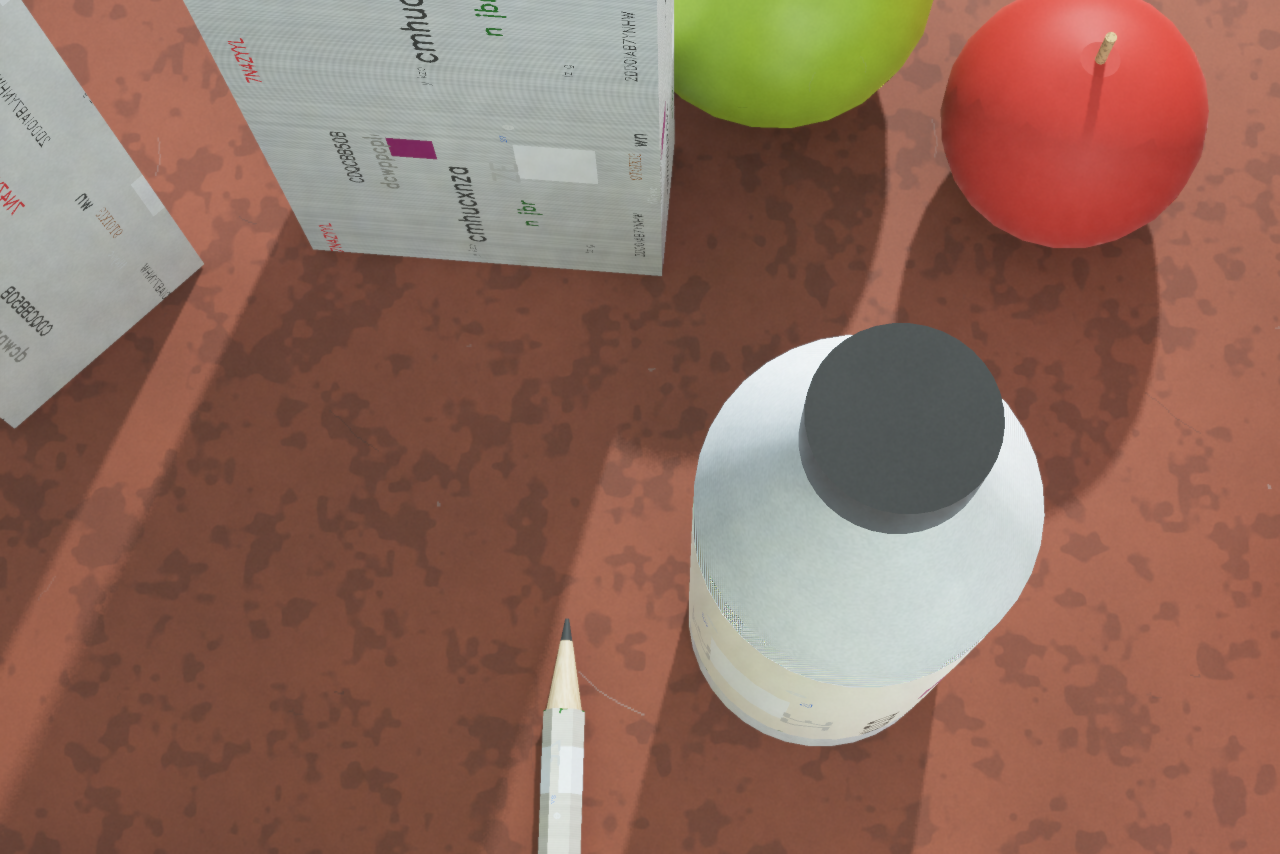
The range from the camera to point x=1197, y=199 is 45 centimeters.
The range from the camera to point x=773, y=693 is 35 centimeters.
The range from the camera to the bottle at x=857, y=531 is 27 centimeters.
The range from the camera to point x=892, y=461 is 26 centimeters.
